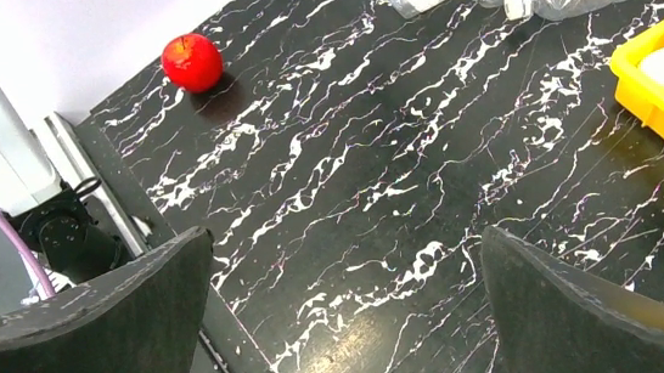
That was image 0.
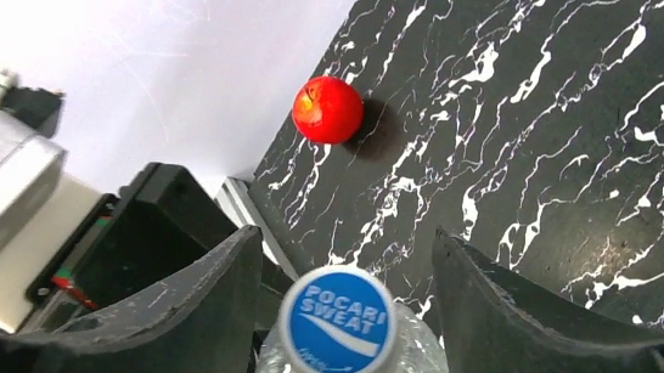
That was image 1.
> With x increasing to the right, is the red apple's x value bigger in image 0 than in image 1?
no
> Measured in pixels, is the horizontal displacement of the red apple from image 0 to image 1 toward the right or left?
right
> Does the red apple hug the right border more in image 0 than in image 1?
no
